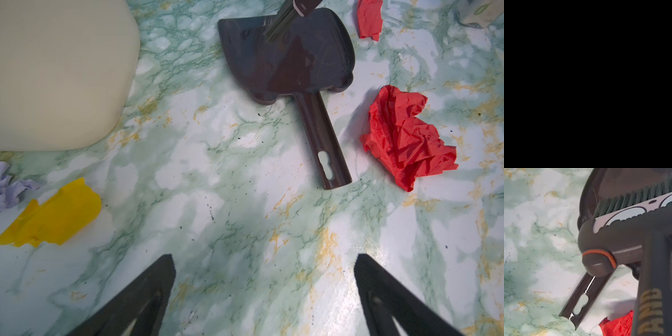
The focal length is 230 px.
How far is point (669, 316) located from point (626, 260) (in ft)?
0.251

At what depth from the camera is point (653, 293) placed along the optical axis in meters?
0.108

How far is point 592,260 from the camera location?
0.585 feet

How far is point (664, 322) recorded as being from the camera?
9.5 centimetres

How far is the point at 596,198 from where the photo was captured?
32.4 centimetres

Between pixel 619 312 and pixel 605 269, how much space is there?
0.162 m

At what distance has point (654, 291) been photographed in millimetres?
109

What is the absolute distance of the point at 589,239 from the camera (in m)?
0.188

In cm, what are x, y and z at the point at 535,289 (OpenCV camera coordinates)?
(-6.8, 4.6, 36.6)

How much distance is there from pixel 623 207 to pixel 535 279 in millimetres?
208

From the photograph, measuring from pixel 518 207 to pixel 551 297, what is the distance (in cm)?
13.1

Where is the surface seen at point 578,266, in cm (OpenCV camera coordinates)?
(-0.9, 1.8, 34.2)

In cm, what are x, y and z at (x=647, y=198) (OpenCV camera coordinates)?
(5.0, -4.2, 18.7)

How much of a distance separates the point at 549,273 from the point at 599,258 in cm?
19.3

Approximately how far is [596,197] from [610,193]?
2.1cm

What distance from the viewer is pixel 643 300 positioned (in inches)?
4.25

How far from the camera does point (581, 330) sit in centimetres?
34.4

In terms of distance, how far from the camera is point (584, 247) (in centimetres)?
18.7

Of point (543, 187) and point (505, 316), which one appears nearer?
point (543, 187)
